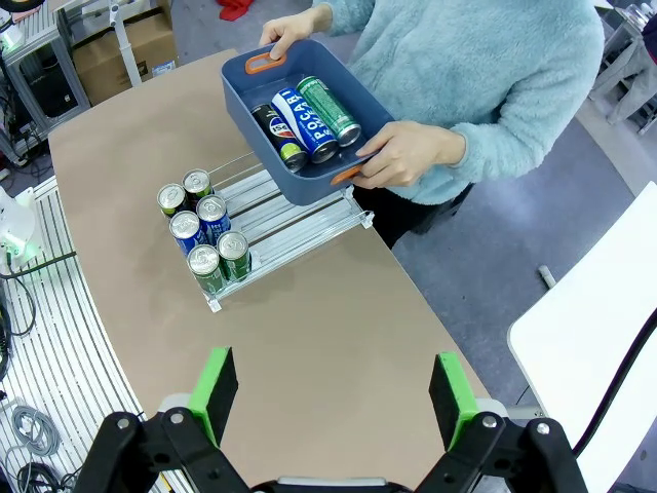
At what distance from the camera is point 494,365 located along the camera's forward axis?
166.1cm

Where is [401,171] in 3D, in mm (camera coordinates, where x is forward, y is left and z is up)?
(496, -103, 115)

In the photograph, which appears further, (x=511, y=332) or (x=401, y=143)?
(x=511, y=332)

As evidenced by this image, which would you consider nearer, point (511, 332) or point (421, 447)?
point (421, 447)

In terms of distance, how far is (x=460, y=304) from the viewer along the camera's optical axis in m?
1.750

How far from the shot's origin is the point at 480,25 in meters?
0.486

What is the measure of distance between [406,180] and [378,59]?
0.321 metres

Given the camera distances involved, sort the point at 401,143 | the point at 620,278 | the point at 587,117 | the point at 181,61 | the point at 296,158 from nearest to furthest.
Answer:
1. the point at 401,143
2. the point at 296,158
3. the point at 620,278
4. the point at 181,61
5. the point at 587,117

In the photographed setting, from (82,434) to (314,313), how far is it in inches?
24.67

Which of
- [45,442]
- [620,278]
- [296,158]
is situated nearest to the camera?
[296,158]

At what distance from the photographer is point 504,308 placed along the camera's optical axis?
5.817ft

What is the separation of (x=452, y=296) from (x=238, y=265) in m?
1.390

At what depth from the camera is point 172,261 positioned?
706mm

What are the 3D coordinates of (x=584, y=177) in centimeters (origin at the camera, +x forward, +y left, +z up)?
(224.7, -191.4, 57.2)

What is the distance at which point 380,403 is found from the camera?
0.661 m

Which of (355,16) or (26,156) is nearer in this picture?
(355,16)

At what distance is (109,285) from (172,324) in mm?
166

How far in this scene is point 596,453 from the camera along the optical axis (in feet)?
2.214

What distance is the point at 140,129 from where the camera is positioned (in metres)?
0.809

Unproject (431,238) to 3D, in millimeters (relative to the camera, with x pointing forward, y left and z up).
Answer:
(1853, -536, 78)

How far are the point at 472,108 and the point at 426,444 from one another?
64.0 centimetres

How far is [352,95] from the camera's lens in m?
0.591

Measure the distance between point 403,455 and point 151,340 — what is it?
532 mm
